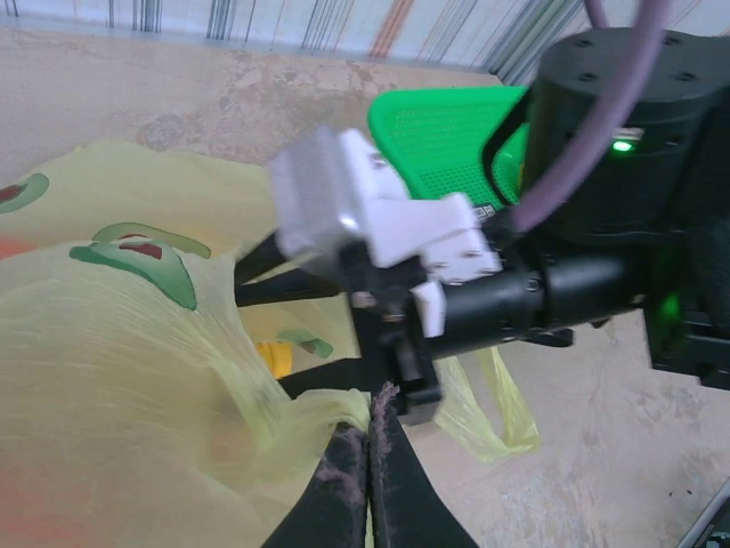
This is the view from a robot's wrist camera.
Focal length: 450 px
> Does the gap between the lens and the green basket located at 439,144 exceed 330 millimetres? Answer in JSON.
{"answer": true}
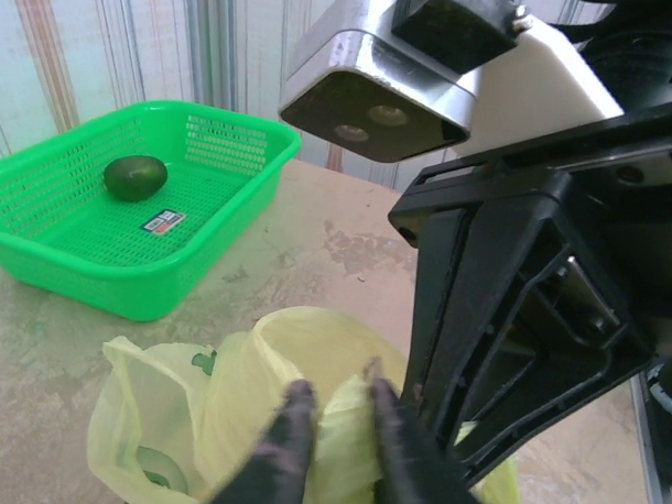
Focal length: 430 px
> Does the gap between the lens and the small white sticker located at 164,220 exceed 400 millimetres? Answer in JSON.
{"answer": true}
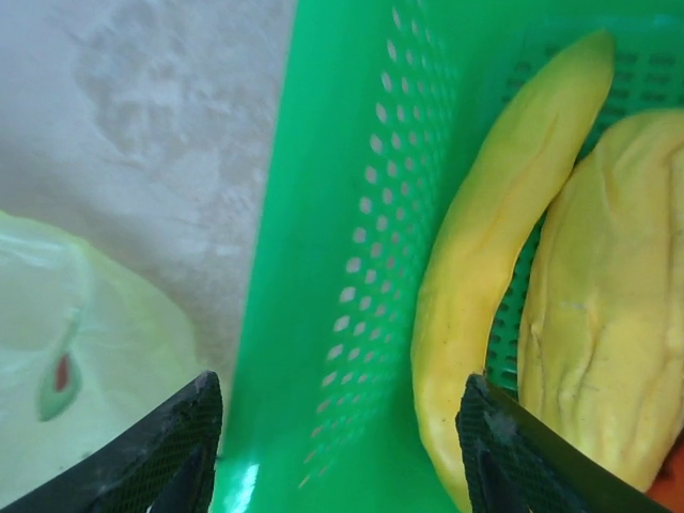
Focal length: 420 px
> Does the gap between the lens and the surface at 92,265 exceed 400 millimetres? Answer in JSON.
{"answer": false}
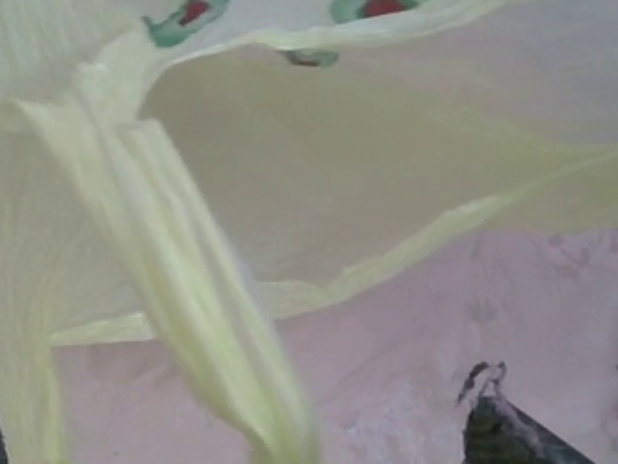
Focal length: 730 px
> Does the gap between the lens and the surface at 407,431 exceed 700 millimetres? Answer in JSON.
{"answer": false}
